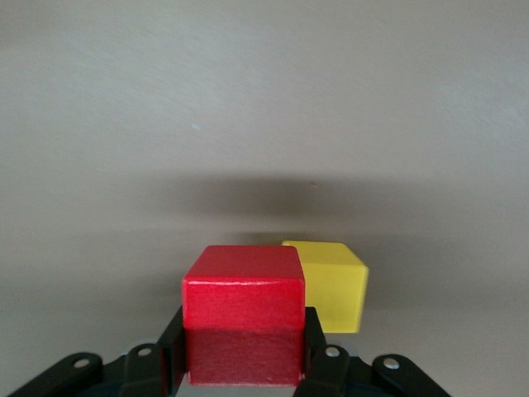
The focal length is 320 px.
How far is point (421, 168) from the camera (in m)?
0.240
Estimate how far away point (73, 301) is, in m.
0.240
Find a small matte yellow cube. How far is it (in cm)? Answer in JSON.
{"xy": [335, 273], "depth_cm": 19.6}
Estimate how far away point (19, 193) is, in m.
0.220
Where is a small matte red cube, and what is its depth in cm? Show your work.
Location: (243, 291)
Endpoints: (183, 315), (304, 315)
Apparent size = 304 - 183 = 121 px
Real size ~ 5.0 cm
Distance from the camera = focal length * real size / apparent size = 320 * 5.0 / 121 = 13.2 cm
